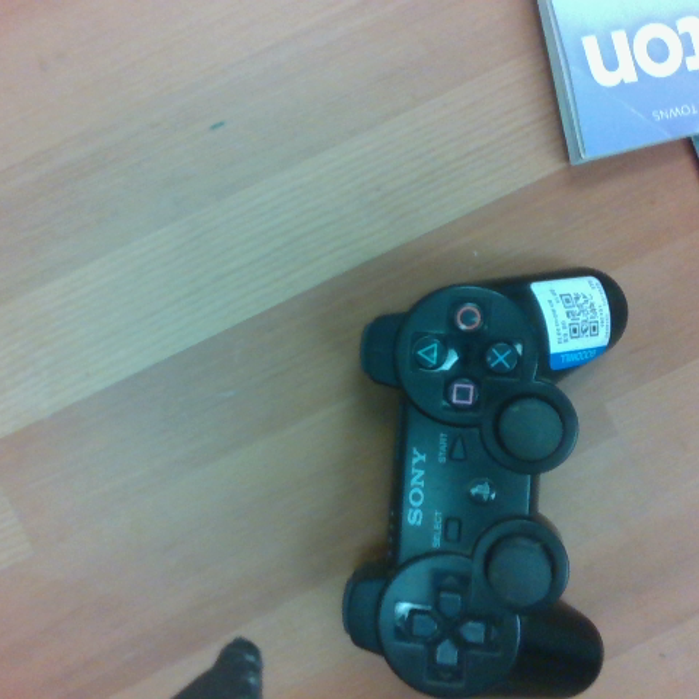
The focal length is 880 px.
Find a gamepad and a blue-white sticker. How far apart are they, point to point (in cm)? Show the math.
Gamepad: at (463, 612), depth ≈ 27.1 cm
Blue-white sticker: at (574, 305), depth ≈ 27.8 cm
Offset across the image ≈ 10.1 cm
Depth offset = 27.8 - 27.1 = 0.7 cm
Distance = √(offset across the image² + depth offset²) = √(10.1² + 0.7²) = 10.1 cm
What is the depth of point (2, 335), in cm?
31.3
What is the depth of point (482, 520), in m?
0.274
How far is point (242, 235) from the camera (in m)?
0.316
